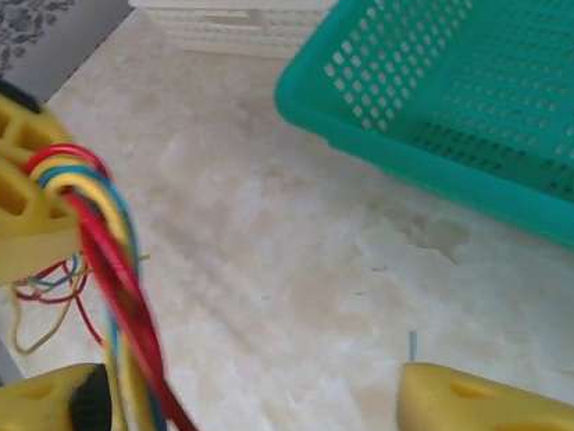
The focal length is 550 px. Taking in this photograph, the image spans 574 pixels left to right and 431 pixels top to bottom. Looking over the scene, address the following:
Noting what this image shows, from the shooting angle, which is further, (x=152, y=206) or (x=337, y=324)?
(x=152, y=206)

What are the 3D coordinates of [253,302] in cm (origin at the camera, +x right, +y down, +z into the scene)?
(-2.5, 6.3, 40.1)

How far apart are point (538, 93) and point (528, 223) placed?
18.1 cm

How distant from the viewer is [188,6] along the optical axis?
48.4 centimetres

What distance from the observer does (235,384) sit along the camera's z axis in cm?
37.4

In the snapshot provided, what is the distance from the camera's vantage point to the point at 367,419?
0.33 metres

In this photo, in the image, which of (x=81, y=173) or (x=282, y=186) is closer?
(x=81, y=173)

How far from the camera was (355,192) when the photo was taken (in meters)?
0.41

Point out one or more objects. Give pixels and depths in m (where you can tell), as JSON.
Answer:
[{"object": "cables", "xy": [114, 262]}, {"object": "teal basket", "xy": [528, 39], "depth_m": 0.414}]

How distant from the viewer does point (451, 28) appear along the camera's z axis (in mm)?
426

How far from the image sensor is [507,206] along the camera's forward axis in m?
0.25

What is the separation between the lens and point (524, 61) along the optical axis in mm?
408

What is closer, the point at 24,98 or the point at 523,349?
the point at 24,98

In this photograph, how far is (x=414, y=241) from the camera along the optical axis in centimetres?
37.5

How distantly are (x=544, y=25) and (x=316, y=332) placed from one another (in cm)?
28.5

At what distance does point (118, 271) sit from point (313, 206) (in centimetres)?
31.6

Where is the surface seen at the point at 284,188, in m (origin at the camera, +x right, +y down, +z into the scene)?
(-0.003, -0.022, 0.442)

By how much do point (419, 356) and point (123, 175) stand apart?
0.33m
